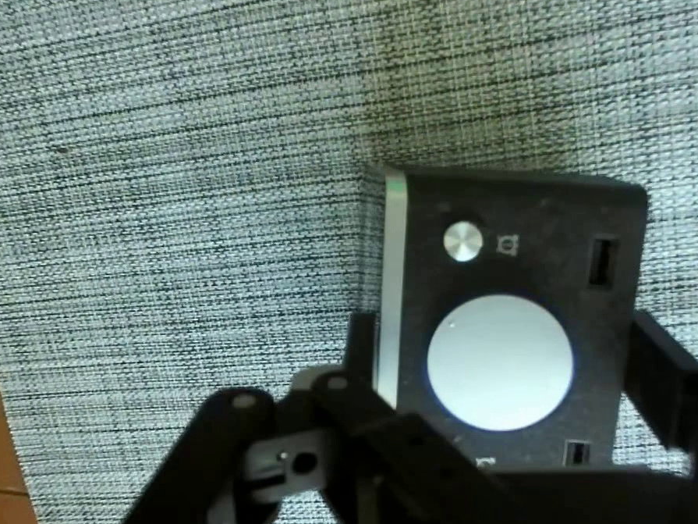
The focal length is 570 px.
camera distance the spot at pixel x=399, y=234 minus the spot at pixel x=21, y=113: -4.0 in
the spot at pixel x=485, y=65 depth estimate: 7.7 in
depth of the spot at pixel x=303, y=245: 9.0 in
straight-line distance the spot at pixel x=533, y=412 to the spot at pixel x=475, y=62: 4.7 in
